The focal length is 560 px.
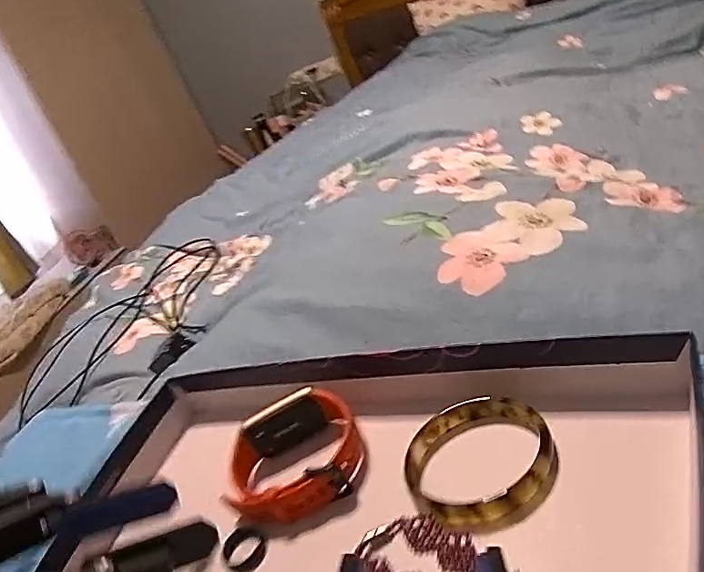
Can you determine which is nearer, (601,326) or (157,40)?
(601,326)

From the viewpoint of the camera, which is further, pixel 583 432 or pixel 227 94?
pixel 227 94

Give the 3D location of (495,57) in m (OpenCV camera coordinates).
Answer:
(0.343, -0.609, 1.338)

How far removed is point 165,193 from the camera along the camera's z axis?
2.693 metres

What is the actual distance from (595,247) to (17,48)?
2.586 meters

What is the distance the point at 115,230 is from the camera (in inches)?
96.03

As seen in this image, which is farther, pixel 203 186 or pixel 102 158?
pixel 203 186

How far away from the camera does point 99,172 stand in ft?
7.849

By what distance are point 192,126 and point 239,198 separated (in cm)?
186.5

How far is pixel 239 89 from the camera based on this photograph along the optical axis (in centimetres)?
273.1

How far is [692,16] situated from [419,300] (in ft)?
4.671

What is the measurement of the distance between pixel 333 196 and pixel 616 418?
24.56 inches

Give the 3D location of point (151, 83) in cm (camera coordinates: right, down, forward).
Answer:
(-103.0, -109.3, 264.7)

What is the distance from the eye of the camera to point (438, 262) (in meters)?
0.488

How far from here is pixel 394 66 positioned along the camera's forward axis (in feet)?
5.934

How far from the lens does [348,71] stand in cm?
234.1

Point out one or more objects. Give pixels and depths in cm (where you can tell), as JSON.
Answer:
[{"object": "orange watch band", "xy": [298, 464]}, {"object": "mottled bangle", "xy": [482, 475]}, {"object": "shallow white tray", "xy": [650, 442], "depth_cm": 18.7}, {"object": "black ring", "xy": [241, 550]}]

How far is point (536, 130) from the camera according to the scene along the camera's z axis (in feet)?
2.505
